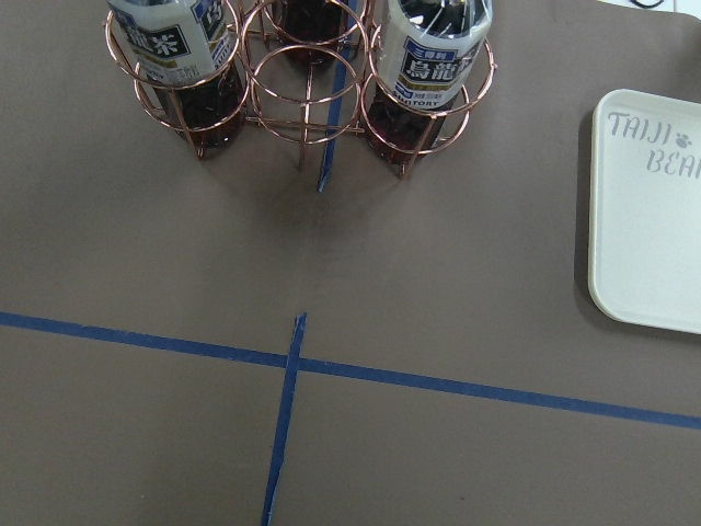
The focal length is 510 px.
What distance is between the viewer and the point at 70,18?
46.1 centimetres

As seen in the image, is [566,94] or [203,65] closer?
[203,65]

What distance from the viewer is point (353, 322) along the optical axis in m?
0.423

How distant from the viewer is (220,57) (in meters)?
0.333

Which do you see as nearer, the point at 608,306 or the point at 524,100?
the point at 608,306

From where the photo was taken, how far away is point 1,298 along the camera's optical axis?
40.3 centimetres

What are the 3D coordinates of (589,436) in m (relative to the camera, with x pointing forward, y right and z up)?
(0.418, 0.196, -0.140)

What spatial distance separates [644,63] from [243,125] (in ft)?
1.304

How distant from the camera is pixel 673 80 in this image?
50.2 cm

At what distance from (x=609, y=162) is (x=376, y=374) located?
11.52 inches

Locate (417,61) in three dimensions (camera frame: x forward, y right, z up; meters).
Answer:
(0.302, 0.040, 0.121)

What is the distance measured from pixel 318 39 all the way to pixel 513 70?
19.2 centimetres

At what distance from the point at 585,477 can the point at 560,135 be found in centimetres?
30.1

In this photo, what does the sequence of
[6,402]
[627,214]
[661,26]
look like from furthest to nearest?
[661,26]
[627,214]
[6,402]

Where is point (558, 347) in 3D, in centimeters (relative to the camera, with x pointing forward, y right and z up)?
(43.2, 17.6, -6.9)

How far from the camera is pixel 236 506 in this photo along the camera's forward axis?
15.14 inches

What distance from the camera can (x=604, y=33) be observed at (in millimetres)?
507

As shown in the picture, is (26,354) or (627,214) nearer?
(26,354)

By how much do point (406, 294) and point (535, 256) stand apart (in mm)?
120

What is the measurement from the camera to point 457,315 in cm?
43.1

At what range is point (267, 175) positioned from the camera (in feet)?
1.457

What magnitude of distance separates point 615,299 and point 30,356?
19.07 inches

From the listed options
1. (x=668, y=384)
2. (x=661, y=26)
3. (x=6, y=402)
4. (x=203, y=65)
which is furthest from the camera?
(x=661, y=26)
